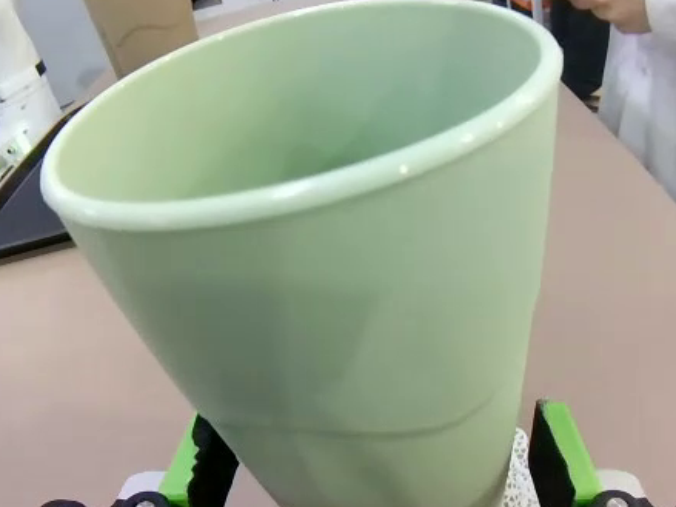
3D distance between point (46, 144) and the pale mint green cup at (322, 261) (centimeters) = 64
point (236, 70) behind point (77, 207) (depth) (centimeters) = 6
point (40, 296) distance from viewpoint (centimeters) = 35
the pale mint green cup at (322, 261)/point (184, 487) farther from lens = point (184, 487)
